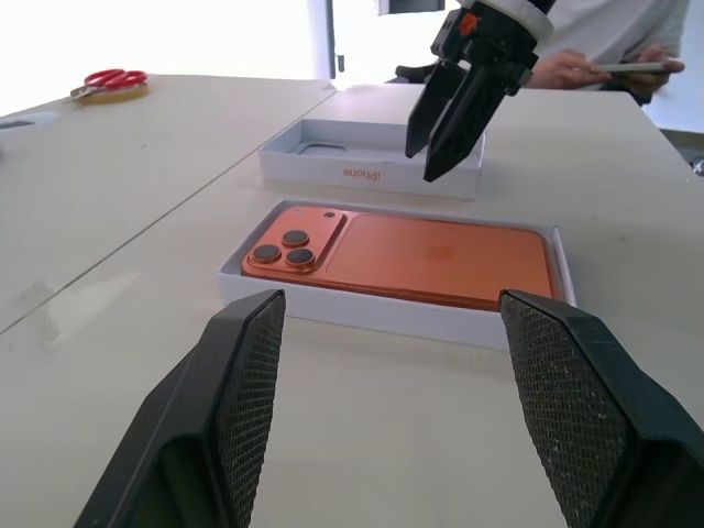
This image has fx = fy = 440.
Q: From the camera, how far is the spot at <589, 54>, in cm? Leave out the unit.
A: 89.8
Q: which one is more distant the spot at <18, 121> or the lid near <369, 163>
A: spot at <18, 121>
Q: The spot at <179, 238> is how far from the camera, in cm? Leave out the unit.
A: 29.9
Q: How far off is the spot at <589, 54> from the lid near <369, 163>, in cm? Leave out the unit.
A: 82.0
